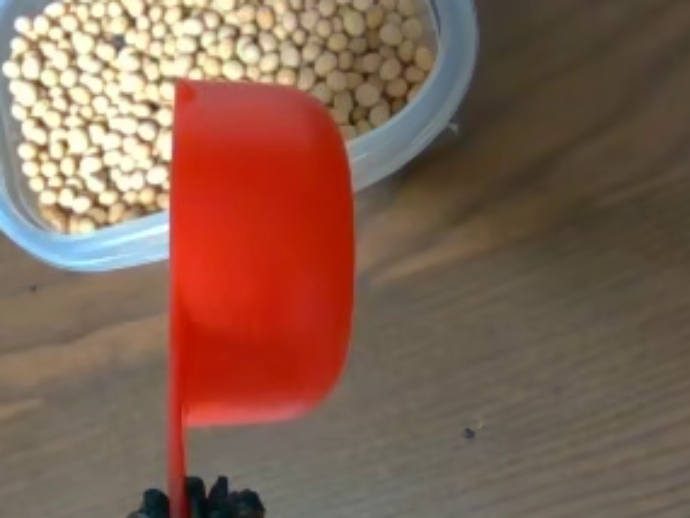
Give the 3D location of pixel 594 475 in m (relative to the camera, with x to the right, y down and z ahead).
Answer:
(0.075, 0.068, 0.264)

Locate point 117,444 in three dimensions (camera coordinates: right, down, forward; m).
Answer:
(-0.087, 0.071, 0.289)

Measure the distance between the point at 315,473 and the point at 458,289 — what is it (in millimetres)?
80

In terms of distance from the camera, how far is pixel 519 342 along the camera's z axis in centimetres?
27.6

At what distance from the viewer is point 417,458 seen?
27.2 centimetres

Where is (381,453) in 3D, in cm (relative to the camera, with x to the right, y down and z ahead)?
(1.1, 6.7, 27.5)

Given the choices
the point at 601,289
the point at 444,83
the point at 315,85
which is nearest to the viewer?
the point at 444,83

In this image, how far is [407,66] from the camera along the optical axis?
254 millimetres

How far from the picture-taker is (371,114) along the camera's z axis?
24.9 cm

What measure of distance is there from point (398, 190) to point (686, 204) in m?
0.09

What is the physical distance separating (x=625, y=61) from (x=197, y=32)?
144mm

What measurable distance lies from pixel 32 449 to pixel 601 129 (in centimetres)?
23.9

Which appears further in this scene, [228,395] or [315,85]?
[315,85]

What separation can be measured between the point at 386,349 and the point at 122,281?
10.6 cm

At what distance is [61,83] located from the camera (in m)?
0.26

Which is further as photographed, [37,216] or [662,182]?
[662,182]

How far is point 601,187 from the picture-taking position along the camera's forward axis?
0.931 feet

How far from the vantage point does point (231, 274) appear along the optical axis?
0.10 m

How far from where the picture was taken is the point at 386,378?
0.918 feet

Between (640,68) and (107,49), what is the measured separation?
17.9 cm

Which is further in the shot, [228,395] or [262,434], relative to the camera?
[262,434]

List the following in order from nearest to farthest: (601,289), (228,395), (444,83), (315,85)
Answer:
(228,395)
(444,83)
(315,85)
(601,289)

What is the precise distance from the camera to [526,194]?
0.941 ft
